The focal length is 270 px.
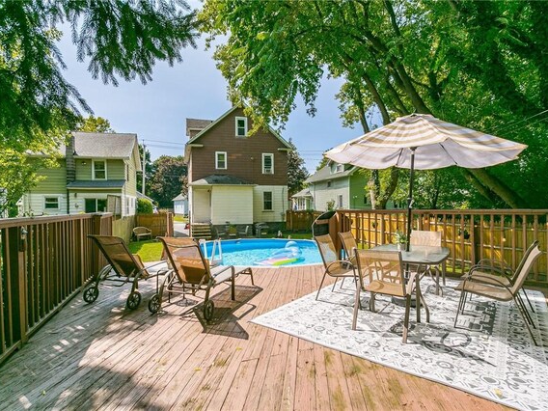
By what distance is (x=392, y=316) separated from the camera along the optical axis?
3.75 meters

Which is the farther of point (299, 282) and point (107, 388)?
point (299, 282)

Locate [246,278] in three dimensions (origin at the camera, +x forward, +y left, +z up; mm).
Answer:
(5908, 608, -1581)

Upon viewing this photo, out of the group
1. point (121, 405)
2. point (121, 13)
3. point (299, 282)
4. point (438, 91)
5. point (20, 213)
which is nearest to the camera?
point (121, 405)

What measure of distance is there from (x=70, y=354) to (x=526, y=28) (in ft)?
38.2

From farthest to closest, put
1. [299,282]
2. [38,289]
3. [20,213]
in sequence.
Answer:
[20,213] → [299,282] → [38,289]

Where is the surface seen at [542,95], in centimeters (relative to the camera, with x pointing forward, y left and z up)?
(683, -654, 267)

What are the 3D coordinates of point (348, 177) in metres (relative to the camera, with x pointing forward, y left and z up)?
(23.14, -6.25, 2.40)

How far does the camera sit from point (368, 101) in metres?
14.4

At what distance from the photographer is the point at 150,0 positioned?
103 inches

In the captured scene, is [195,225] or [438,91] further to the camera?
[195,225]

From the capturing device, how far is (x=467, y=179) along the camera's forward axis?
33.5 ft

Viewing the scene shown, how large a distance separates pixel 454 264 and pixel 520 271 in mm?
2978

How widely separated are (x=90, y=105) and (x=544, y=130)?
38.1 ft

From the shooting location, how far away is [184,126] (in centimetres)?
2282

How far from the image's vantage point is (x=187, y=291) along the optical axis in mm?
4754

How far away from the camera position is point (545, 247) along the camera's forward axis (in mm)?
5287

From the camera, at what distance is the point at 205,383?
235 cm

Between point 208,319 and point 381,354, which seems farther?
point 208,319

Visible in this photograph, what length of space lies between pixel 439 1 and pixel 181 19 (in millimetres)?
7407

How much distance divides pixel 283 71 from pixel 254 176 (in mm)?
12250

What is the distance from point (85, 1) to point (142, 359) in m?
3.45

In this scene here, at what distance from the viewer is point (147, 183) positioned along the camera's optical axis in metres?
50.9
